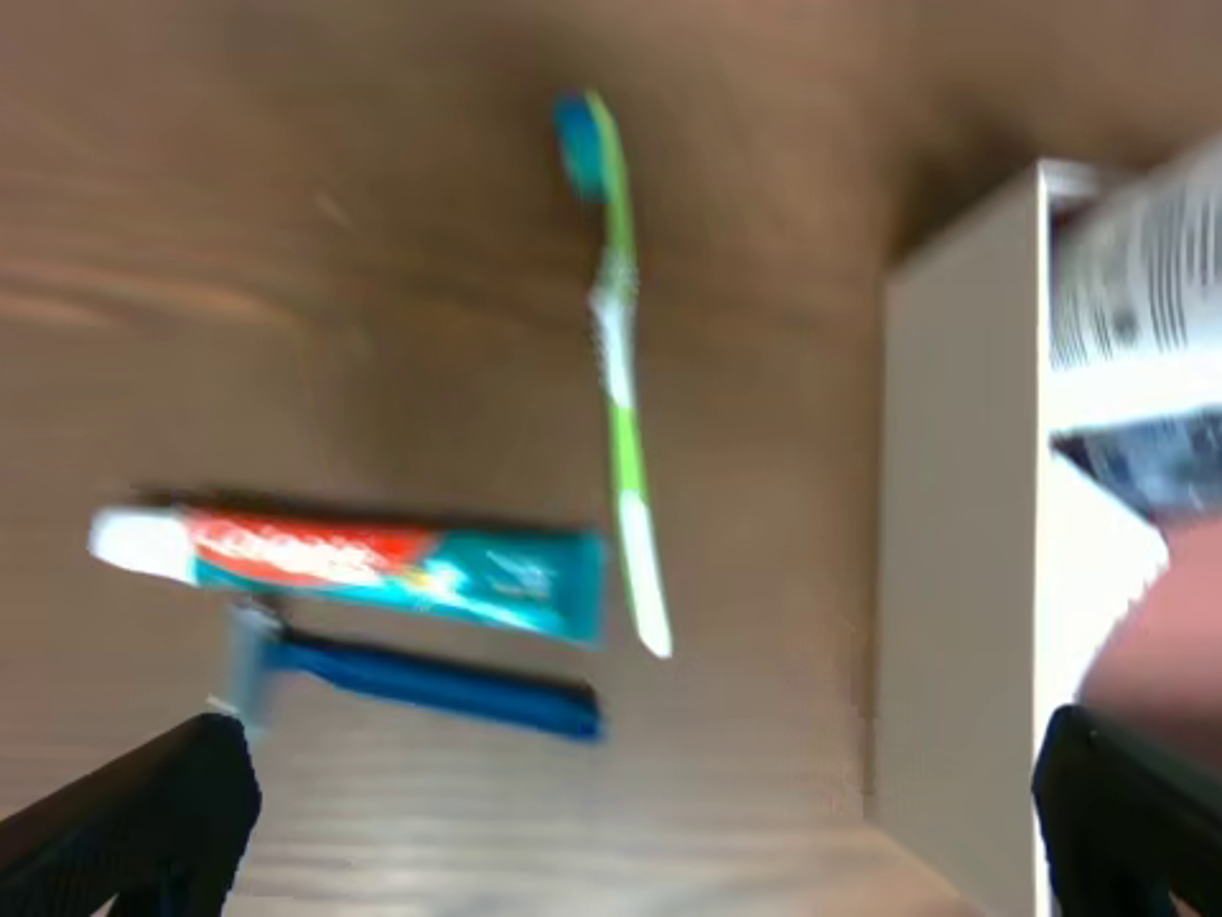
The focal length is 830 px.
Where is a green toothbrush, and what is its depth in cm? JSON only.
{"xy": [594, 154], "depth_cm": 28.2}
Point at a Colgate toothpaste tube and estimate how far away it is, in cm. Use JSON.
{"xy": [484, 576], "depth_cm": 25.4}
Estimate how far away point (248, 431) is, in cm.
26.4
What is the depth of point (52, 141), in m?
0.26
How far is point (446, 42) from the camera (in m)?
0.29
